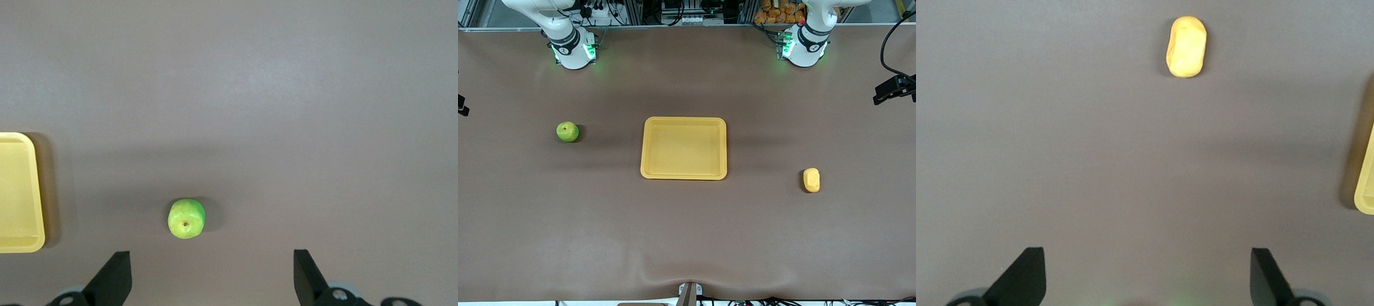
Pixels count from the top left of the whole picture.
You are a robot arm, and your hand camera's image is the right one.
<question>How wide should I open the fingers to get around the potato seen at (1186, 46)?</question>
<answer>2.3 inches</answer>
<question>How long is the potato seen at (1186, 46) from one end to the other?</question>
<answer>3.6 inches</answer>
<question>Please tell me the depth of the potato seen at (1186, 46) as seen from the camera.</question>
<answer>20.7 inches</answer>
